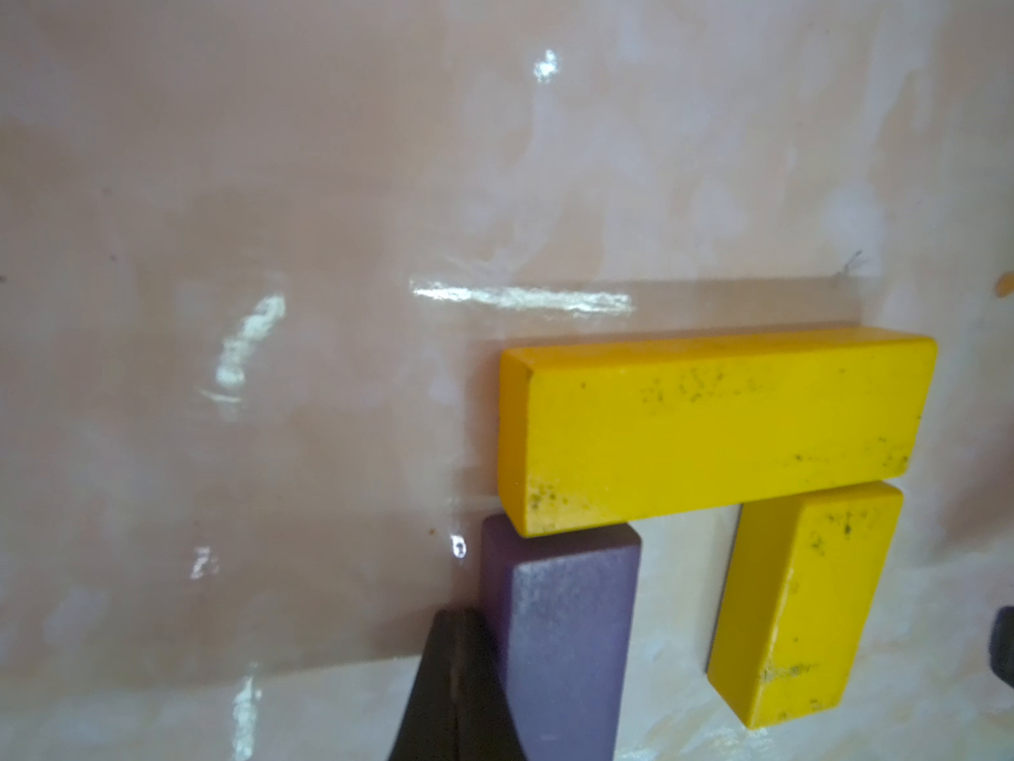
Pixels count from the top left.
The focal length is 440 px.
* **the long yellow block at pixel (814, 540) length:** 0.059m.
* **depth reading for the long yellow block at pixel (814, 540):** 0.095m.
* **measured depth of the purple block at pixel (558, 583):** 0.080m.
